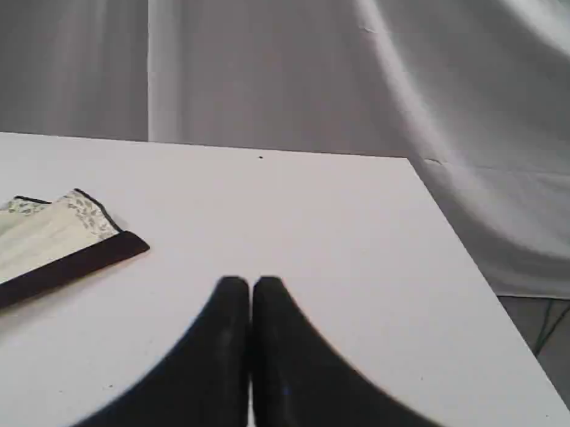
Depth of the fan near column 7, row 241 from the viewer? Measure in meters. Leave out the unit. 0.455
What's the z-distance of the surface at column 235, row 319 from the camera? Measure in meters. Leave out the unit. 0.095
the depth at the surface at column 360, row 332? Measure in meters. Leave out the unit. 0.418
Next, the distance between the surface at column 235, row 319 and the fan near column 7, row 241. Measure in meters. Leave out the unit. 0.425
